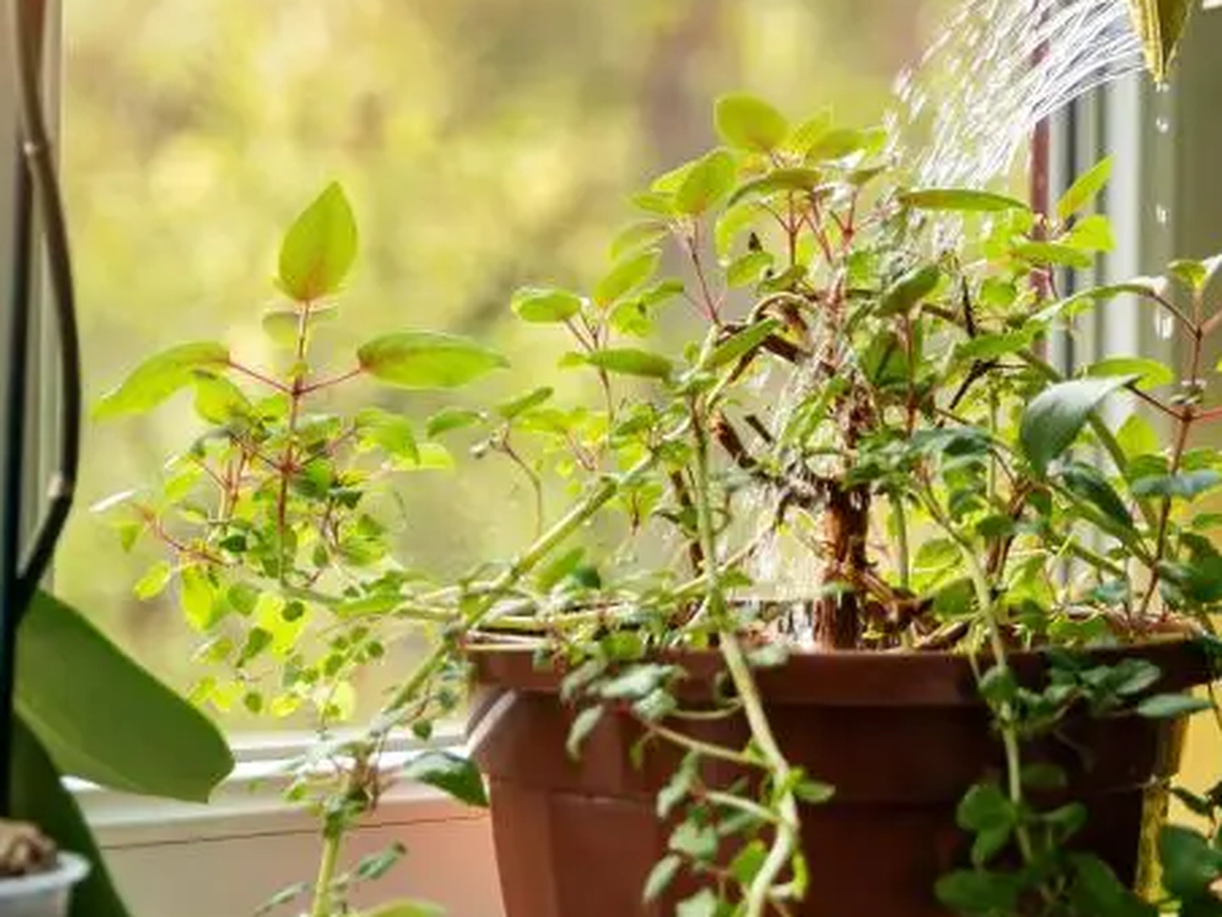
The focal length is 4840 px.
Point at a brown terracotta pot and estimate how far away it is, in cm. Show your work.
Location: (850, 834)
Edges: (493, 829), (1174, 769)
Size in pixels = √((1174 − 493)² + (829 − 769)²) = 684 px
True size ≈ 19.2 cm
Depth = focal length × true size ÷ size in pixels = 4840 × 19.2 ÷ 684 = 135.9 cm
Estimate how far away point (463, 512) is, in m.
1.63
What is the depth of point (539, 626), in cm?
141.2
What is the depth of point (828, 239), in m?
1.48
